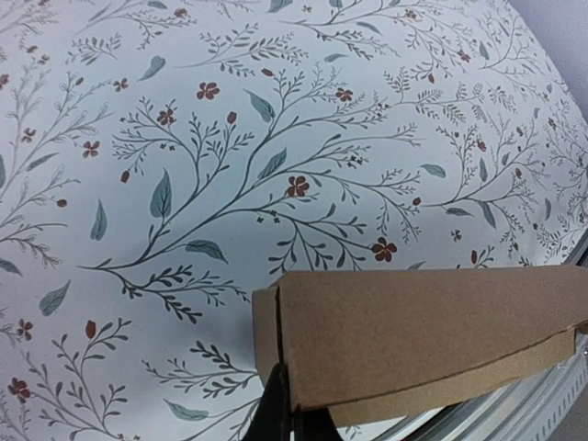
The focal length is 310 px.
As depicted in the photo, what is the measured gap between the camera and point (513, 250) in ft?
0.78

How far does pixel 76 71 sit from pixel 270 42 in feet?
0.53

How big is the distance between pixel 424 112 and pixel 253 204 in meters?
0.17

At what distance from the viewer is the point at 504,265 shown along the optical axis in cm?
23.2

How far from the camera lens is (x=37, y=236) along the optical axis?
16.2cm

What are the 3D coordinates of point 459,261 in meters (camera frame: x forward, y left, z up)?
(0.222, -0.133, -0.036)

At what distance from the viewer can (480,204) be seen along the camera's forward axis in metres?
0.24

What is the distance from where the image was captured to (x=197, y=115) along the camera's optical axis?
204mm

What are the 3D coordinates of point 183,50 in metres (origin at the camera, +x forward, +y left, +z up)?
(0.213, 0.085, 0.131)

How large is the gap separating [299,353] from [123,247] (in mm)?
146

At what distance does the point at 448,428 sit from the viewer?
0.19m

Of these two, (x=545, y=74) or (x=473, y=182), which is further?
(x=545, y=74)

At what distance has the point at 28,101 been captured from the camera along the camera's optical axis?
0.584 ft

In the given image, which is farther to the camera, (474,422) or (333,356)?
(474,422)

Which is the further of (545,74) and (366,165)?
(545,74)

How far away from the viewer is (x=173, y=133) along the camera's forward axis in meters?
0.20
